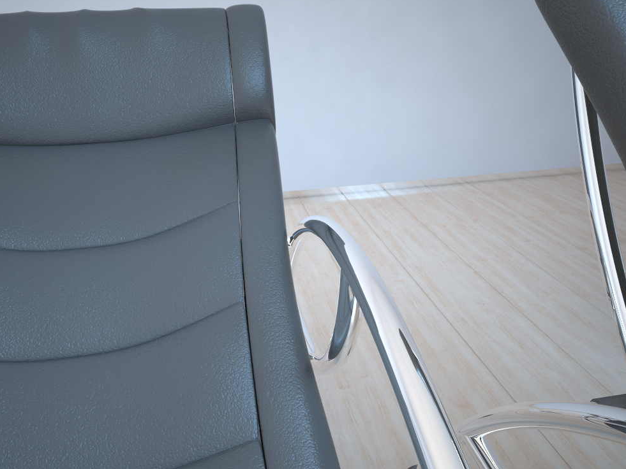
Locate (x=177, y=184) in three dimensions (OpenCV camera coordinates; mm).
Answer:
(-242, -90, 1013)

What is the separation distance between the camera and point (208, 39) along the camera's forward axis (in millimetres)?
1136

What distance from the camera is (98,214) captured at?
3.21 feet

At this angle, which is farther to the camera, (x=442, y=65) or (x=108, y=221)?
(x=442, y=65)

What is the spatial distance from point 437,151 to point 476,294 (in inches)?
56.3

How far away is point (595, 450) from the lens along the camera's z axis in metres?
1.25

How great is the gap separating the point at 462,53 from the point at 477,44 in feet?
0.31

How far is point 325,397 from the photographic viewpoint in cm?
146

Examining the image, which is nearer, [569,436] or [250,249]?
[250,249]

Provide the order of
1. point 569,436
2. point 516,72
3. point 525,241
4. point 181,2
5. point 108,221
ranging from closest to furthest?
point 108,221 < point 569,436 < point 525,241 < point 181,2 < point 516,72

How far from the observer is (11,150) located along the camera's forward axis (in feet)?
3.51

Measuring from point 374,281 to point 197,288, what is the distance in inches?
15.5

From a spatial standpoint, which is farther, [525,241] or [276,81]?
[276,81]

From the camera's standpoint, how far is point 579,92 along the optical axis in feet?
2.07

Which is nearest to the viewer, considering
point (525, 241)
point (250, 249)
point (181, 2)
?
point (250, 249)

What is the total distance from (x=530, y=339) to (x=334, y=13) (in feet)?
6.37

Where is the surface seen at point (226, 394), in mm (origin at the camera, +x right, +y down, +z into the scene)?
(-116, 216, 767)

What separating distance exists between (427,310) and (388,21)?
5.63 feet

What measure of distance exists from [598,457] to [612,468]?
0.04 m

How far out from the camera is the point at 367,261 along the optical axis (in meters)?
0.60

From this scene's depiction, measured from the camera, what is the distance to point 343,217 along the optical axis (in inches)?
111

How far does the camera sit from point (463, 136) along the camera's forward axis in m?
3.22

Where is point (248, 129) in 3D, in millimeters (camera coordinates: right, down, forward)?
(-127, -208, 1116)
